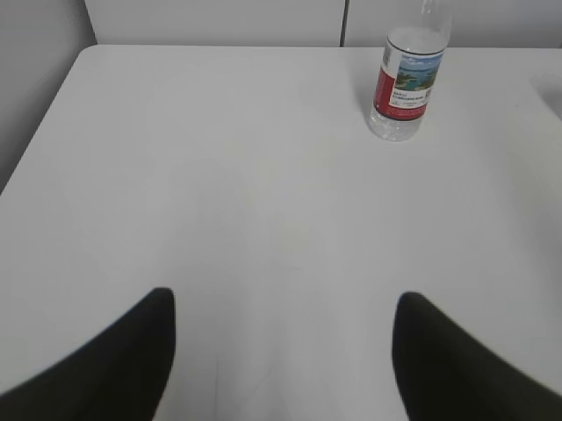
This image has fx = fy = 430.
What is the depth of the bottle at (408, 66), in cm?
50.0
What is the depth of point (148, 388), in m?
0.078
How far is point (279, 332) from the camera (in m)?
0.373
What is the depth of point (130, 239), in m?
0.438
